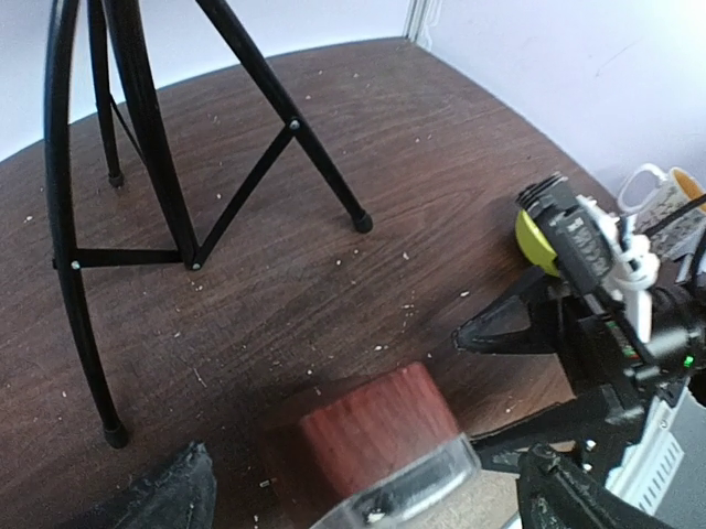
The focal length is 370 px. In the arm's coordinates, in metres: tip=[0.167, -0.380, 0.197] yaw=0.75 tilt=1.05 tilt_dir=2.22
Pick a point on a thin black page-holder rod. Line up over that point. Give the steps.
Thin black page-holder rod: at (116, 17)
Going straight down, the gripper lands at: (366, 468)
Offset right in the picture ~ -0.134 m
Offset up in the picture ~ 0.163 m
Picture right, in the arm's axes = (cos(yaw), sin(yaw)) = (cos(0.75), sin(0.75)) = (0.732, 0.682)
Picture up, in the arm's axes = (-sin(yaw), cos(yaw)) = (-0.682, 0.732)
Move = offset right * picture right + offset up * picture up = -0.134 * (0.732, 0.682) + 0.163 * (-0.682, 0.732) = (-0.209, 0.028) m
New position = tip + move = (0.167, -0.380) + (-0.209, 0.028) = (-0.042, -0.352) m
Length of the move = sqrt((-0.209)**2 + 0.028**2) = 0.211 m
Already lined up (within 0.02 m)? 0.211 >= 0.02, so no
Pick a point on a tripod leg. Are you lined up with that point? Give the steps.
Tripod leg: at (86, 342)
Going straight down, the gripper lands at: (366, 468)
Offset right in the picture ~ -0.149 m
Offset up in the picture ~ 0.057 m
Picture right, in the arm's axes = (cos(yaw), sin(yaw)) = (cos(0.75), sin(0.75)) = (0.732, 0.682)
Picture up, in the arm's axes = (-sin(yaw), cos(yaw)) = (-0.682, 0.732)
Move = offset right * picture right + offset up * picture up = -0.149 * (0.732, 0.682) + 0.057 * (-0.682, 0.732) = (-0.148, -0.060) m
New position = tip + move = (0.167, -0.380) + (-0.148, -0.060) = (0.019, -0.440) m
Length of the move = sqrt((-0.148)**2 + (-0.060)**2) = 0.160 m
Lined up (within 0.02 m)? 0.160 >= 0.02, so no
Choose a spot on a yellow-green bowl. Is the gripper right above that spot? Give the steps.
Yellow-green bowl: at (537, 250)
Going straight down, the gripper lands at: (366, 468)
Offset right in the picture ~ 0.202 m
Offset up in the picture ~ 0.214 m
Picture right, in the arm's axes = (cos(yaw), sin(yaw)) = (cos(0.75), sin(0.75)) = (0.732, 0.682)
Picture up, in the arm's axes = (-sin(yaw), cos(yaw)) = (-0.682, 0.732)
Move = offset right * picture right + offset up * picture up = 0.202 * (0.732, 0.682) + 0.214 * (-0.682, 0.732) = (0.002, 0.294) m
New position = tip + move = (0.167, -0.380) + (0.002, 0.294) = (0.169, -0.086) m
Length of the move = sqrt(0.002**2 + 0.294**2) = 0.294 m
Lined up (within 0.02 m)? 0.294 >= 0.02, so no
